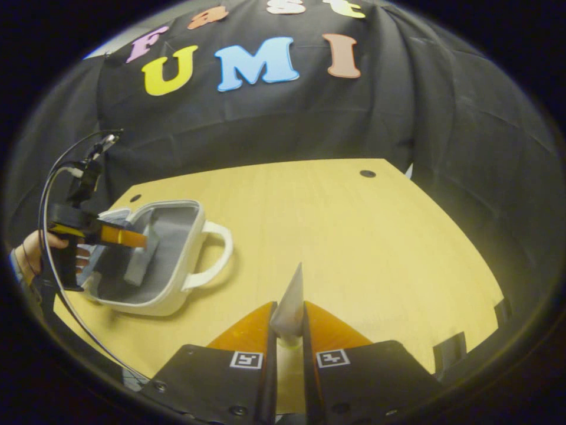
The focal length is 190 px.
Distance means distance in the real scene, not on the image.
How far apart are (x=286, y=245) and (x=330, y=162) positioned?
0.476m

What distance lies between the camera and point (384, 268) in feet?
0.960

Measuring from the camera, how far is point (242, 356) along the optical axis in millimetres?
61

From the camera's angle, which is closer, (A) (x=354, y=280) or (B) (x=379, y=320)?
(B) (x=379, y=320)

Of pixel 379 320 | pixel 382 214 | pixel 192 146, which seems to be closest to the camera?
pixel 379 320

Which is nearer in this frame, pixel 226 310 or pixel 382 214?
pixel 226 310

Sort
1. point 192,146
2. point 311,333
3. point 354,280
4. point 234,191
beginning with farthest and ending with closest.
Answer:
point 192,146, point 234,191, point 354,280, point 311,333

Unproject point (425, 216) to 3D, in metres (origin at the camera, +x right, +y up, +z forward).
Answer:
(0.365, -0.002, 0.402)

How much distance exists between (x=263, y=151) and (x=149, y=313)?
2.402 ft

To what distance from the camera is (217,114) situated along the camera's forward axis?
0.647 meters

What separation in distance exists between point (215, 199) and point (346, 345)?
1.673ft

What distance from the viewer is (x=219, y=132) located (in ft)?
2.279

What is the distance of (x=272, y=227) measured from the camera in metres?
0.407

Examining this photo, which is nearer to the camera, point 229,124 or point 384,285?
point 384,285

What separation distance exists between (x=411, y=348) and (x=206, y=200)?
23.31 inches

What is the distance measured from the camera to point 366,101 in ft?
2.087

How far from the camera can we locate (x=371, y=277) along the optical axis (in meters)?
0.280

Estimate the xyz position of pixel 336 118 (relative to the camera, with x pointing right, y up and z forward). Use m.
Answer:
(0.215, 0.440, 0.694)

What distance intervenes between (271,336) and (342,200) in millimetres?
433

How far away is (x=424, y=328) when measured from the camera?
0.181m

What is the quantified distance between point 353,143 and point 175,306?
869 mm

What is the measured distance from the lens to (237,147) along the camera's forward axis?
0.741m

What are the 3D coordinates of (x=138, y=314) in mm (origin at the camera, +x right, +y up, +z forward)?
(-260, -197, 223)
